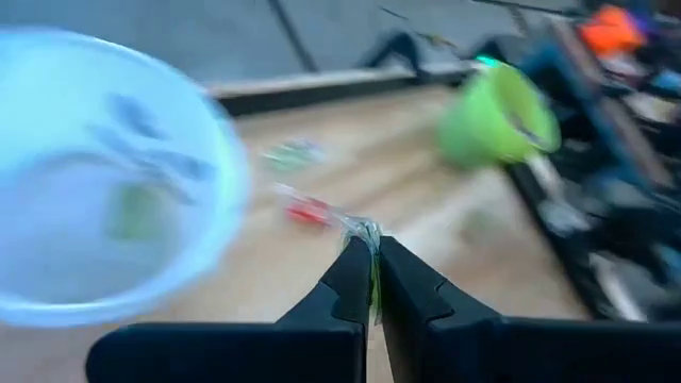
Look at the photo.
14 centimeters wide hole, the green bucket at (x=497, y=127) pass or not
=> No
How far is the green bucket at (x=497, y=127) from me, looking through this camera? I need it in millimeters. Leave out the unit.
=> 456
